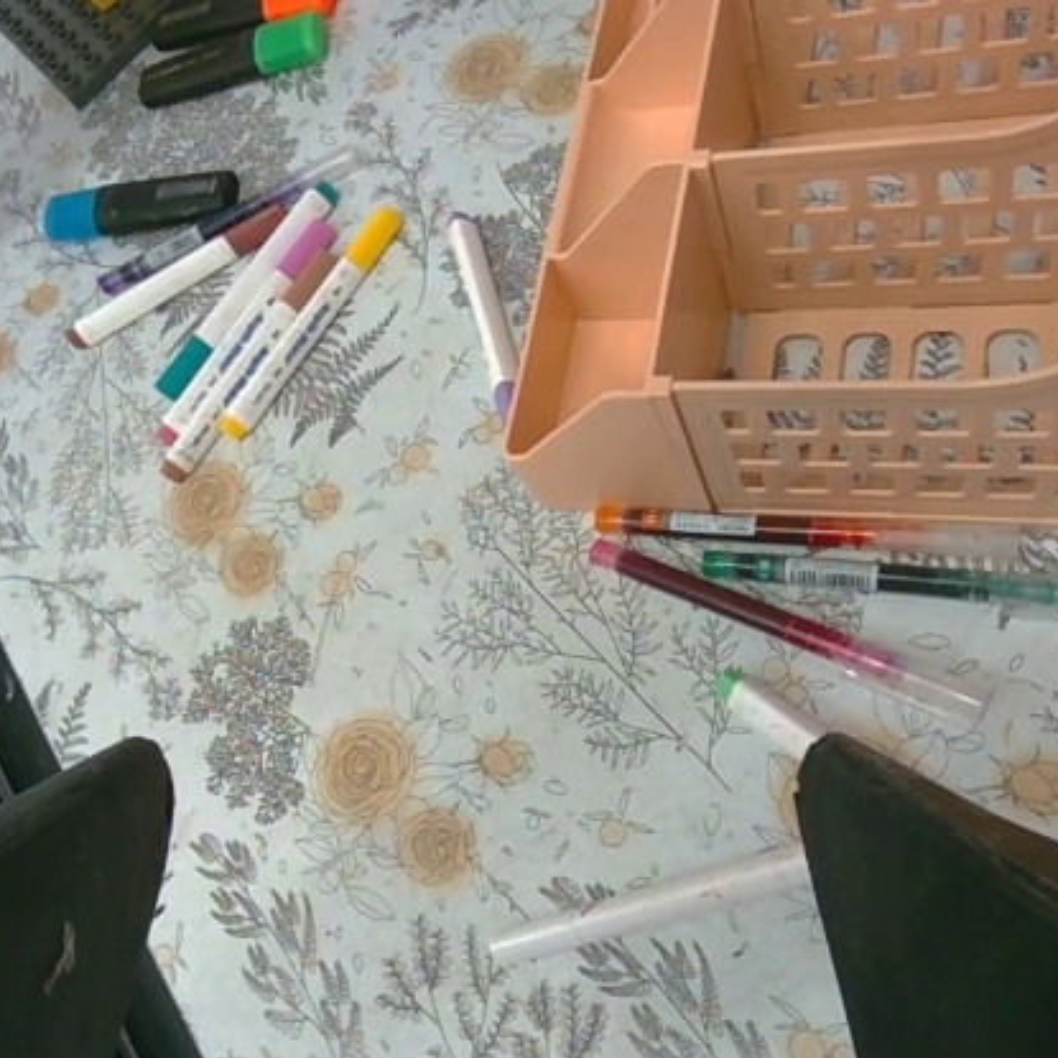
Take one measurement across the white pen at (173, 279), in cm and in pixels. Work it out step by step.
True size ~ 11.9 cm
Edge pixels: (69, 342), (282, 215)
Apparent size = sqrt((282 - 69)**2 + (342 - 215)**2) = 248 px
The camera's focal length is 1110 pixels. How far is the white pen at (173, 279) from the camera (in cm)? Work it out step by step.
Depth = focal length * true size / apparent size = 1110 * 11.9 / 248 = 53.3 cm
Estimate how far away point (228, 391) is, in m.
0.483
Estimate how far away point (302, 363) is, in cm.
48.4
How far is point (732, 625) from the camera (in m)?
0.380
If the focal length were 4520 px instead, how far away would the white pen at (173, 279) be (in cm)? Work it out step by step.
Depth = focal length * true size / apparent size = 4520 * 11.9 / 248 = 216.9 cm
